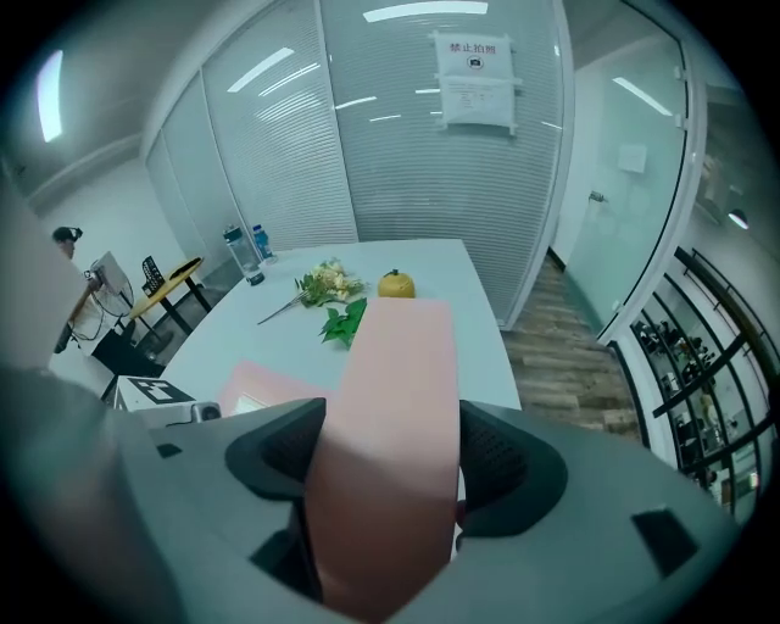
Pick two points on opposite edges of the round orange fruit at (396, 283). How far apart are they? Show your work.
Physical size ≈ 9.0 cm
Edge pixels: (378, 283), (413, 283)
Apparent size = 413 − 378 = 35 px
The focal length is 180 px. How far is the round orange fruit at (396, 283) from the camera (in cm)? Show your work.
Distance from the camera = focal length × physical size ÷ apparent size = 180 × 9.0 ÷ 35 = 46.3 cm
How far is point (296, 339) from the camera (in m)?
0.44
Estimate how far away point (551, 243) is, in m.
1.97
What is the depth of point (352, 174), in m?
0.88
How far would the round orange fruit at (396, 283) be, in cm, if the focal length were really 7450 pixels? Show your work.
Distance from the camera = focal length × physical size ÷ apparent size = 7450 × 9.0 ÷ 35 = 1915.7 cm
